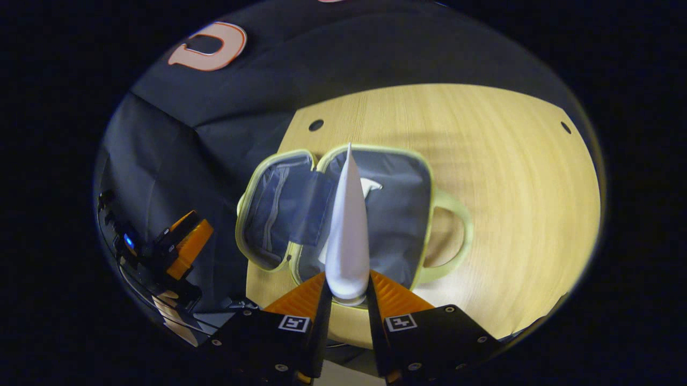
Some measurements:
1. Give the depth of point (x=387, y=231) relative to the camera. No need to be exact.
12 in
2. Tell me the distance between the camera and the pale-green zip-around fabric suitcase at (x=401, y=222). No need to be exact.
11 in
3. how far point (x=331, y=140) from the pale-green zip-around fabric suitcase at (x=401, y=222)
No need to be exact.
13 in
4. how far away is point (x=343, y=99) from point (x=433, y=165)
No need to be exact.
15 in
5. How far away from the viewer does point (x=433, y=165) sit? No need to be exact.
12 in
